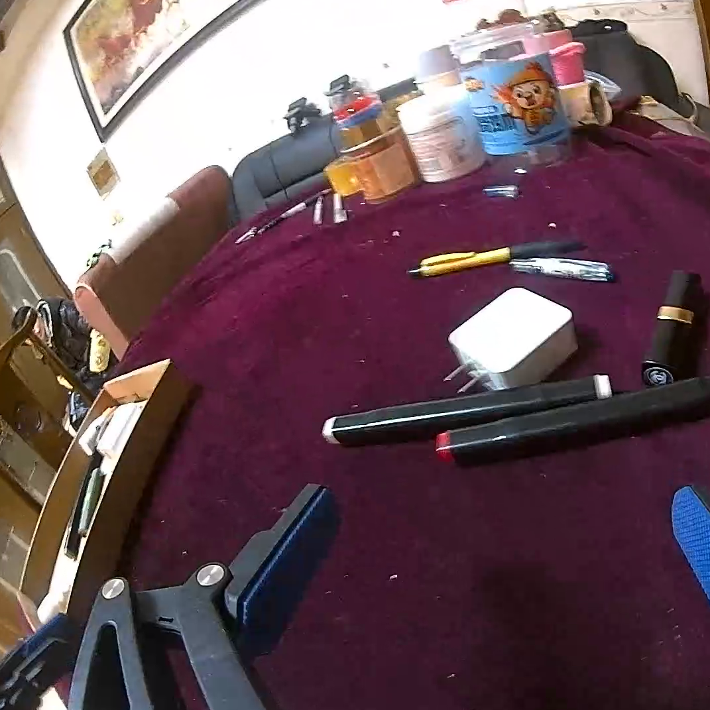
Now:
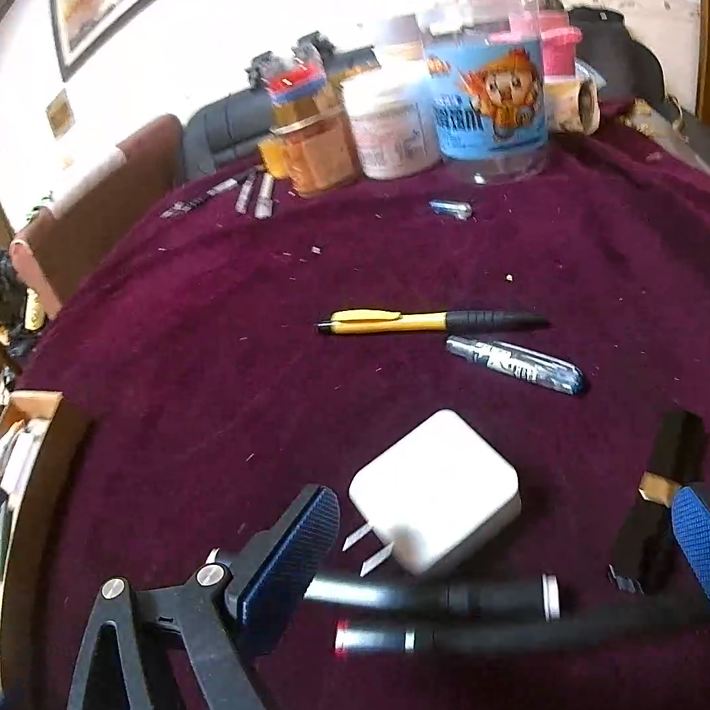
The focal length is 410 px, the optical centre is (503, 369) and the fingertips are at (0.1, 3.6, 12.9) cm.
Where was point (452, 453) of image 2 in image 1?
[522, 307]
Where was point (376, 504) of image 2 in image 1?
[470, 343]
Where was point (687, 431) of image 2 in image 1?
[692, 282]
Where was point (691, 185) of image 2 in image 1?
[689, 148]
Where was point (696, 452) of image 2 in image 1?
[701, 299]
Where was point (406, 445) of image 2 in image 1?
[488, 308]
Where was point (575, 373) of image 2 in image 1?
[607, 267]
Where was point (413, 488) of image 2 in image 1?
[496, 330]
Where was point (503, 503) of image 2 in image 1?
[562, 326]
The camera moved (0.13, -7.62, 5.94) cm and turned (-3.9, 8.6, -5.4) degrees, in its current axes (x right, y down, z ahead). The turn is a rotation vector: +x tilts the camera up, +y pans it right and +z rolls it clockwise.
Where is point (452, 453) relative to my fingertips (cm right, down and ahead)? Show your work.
In image 1: (522, 307)
Lens distortion: small
Without the rotation = (522, 307) rotated by (3.9, -8.6, 5.4) degrees = (467, 277)
Disparity in y = 277 - 453 = -176 px
Pixels from centre = 277 - 369 = -92 px
Depth = (focal length × move down - pixels from centre × move ahead) / disparity = (410 × (-7.62) - (-92) × 5.94) / (-176) = (-3124.2 - (-546.48)) / (-176) = -2577.72 / (-176) = 14.6 cm
Right of the camera = (x - centre x) × depth / focal length = (452 - 503) × 14.6 / 410 = -1.8 cm
Down from the camera = (y - centre y) × depth / focal length = (453 - 369) × 14.6 / 410 = 3.0 cm
Offset = (right, down, depth) - fingertips = (-1.8, 3.0, 14.6) - (0.1, 3.6, 12.9) = (-1.9, -0.6, 1.7) cm
Would the fingertips close on that exact spot? no
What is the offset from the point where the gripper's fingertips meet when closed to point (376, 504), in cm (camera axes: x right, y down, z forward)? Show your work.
In image 1: (470, 343)
Lens distortion: small
Without the rotation = (470, 343) rotated by (3.9, -8.6, 5.4) degrees = (410, 308)
Disparity in y = 308 - 504 = -196 px
Pixels from centre = 308 - 369 = -61 px
Depth = (focal length × move down - pixels from centre × move ahead) / disparity = (410 × (-7.62) - (-61) × 5.94) / (-196) = (-3124.2 - (-362.34)) / (-196) = -2761.86 / (-196) = 14.1 cm
Right of the camera ≈ -4.7 cm
Down from the camera ≈ 5.0 cm
Offset = (right, down, depth) - fingertips = (-4.7, 5.0, 14.1) - (0.1, 3.6, 12.9) = (-4.8, 1.4, 1.2) cm
Would the fingertips close on that exact spot? maybe
